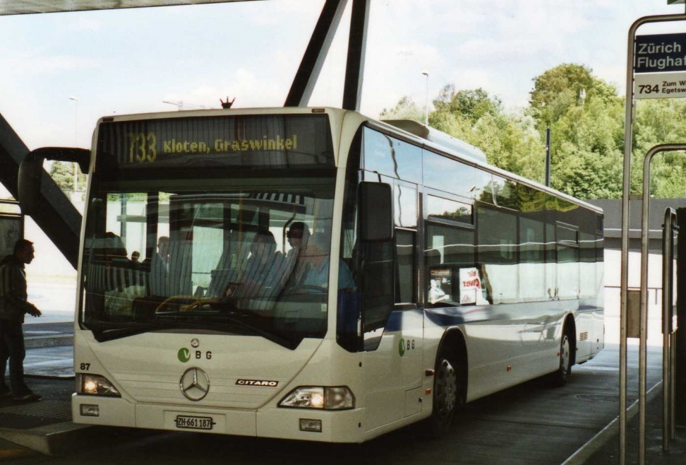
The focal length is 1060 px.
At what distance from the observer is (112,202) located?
8.50 m

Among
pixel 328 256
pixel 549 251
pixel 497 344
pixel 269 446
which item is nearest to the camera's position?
pixel 328 256

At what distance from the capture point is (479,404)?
13.5 metres

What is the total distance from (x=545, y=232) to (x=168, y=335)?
24.5 feet

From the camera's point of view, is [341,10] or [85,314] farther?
[341,10]

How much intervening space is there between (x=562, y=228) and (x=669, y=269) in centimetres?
643

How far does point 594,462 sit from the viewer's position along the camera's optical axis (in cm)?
843

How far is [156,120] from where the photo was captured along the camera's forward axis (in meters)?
8.52

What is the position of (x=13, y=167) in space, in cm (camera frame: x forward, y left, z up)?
(1425, 442, 87)

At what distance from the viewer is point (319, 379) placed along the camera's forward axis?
773cm

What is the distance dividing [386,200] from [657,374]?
1091 cm

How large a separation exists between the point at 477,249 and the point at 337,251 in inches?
143

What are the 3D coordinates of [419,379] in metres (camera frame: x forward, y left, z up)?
(9.23, -0.67, -1.28)

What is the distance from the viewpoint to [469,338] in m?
10.8

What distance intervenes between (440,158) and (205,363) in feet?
11.4

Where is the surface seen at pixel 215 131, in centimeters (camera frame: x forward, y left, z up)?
(837, 100, 80)

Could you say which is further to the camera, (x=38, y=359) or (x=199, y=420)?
(x=38, y=359)

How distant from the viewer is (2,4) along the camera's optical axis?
67.4 ft

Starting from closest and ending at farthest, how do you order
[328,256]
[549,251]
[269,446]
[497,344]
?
1. [328,256]
2. [269,446]
3. [497,344]
4. [549,251]

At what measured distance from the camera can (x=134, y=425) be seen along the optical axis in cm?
819

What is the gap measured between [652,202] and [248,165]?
38.6 metres

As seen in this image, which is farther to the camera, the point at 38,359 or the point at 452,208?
the point at 38,359

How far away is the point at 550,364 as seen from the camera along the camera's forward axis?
575 inches
